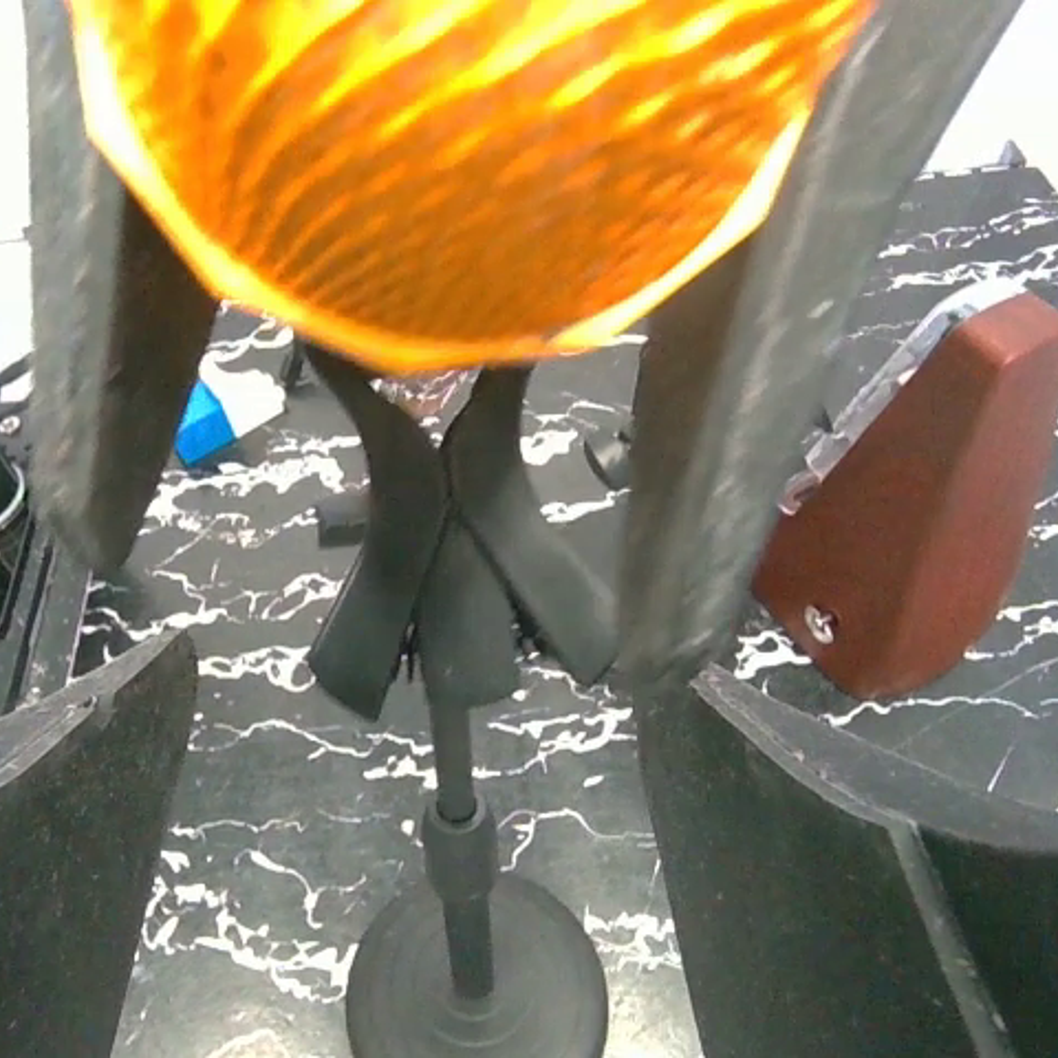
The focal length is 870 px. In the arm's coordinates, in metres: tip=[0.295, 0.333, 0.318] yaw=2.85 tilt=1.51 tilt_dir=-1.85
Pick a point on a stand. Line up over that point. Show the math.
Stand: at (474, 992)
Going straight down, the gripper lands at: (409, 652)
Offset right in the picture ≈ 0.001 m
Offset up in the picture ≈ -0.007 m
Picture right, in the arm's axes = (cos(yaw), sin(yaw)) = (cos(2.85), sin(2.85)) = (-0.958, 0.287)
Picture up, in the arm's axes = (-sin(yaw), cos(yaw)) = (-0.287, -0.958)
Move = offset right · picture right + offset up · picture up = 0.001 · (-0.958, 0.287) + (-0.007) · (-0.287, -0.958) = (0.001, 0.007) m
Goal = tip + move = (0.295, 0.333) + (0.001, 0.007) = (0.296, 0.340) m
Length of the move = √(0.001² + 0.007²) = 0.007 m
Lined up already (within 0.02 m)? 0.007 < 0.02, so yes
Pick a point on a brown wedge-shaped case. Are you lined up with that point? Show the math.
Brown wedge-shaped case: at (918, 494)
Going straight down, the gripper lands at: (409, 652)
Offset right in the picture ≈ 0.194 m
Offset up in the picture ≈ 0.156 m
Picture right, in the arm's axes = (cos(yaw), sin(yaw)) = (cos(2.85), sin(2.85)) = (-0.958, 0.287)
Picture up, in the arm's axes = (-sin(yaw), cos(yaw)) = (-0.287, -0.958)
Move = offset right · picture right + offset up · picture up = 0.194 · (-0.958, 0.287) + 0.156 · (-0.287, -0.958) = (-0.231, -0.094) m
Goal = tip + move = (0.295, 0.333) + (-0.231, -0.094) = (0.064, 0.239) m
Length of the move = √((-0.231)² + (-0.094)²) = 0.249 m
Lined up (within 0.02 m)? 0.249 ≥ 0.02, so no
